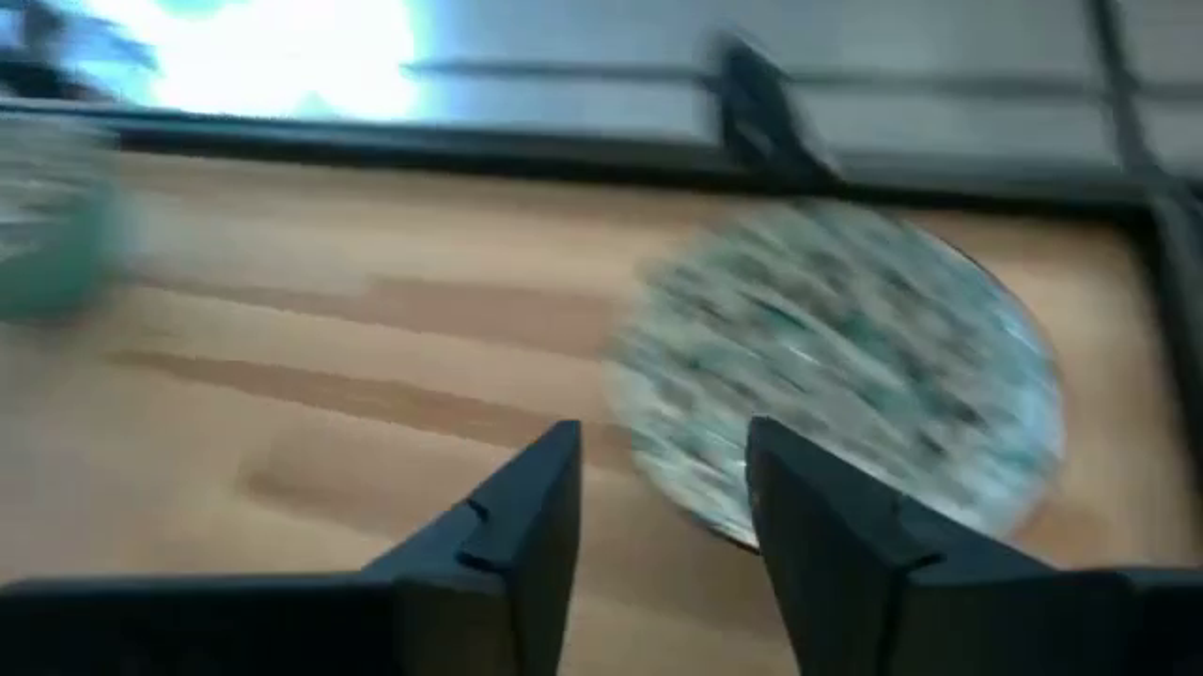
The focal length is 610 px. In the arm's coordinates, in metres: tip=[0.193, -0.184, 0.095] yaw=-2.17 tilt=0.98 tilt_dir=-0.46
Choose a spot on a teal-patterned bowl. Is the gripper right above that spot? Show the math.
Teal-patterned bowl: pixel (57, 186)
Spot straight below the gripper: (717, 594)
Offset right in the picture ≈ -0.343 m
Offset up in the picture ≈ 0.217 m
Picture right, in the arm's axes = (cos(yaw), sin(yaw)) = (cos(-2.17), sin(-2.17)) = (-0.564, -0.826)
Picture up, in the arm's axes = (-sin(yaw), cos(yaw)) = (0.826, -0.564)
Move = offset right × picture right + offset up × picture up = -0.343 × (-0.564, -0.826) + 0.217 × (0.826, -0.564) = (0.373, 0.161) m
Target = tip + move = (0.193, -0.184) + (0.373, 0.161) = (0.566, -0.023) m
Length of the move = √(0.373² + 0.161²) = 0.406 m
Lined up (within 0.02 m)? 0.406 ≥ 0.02, so no
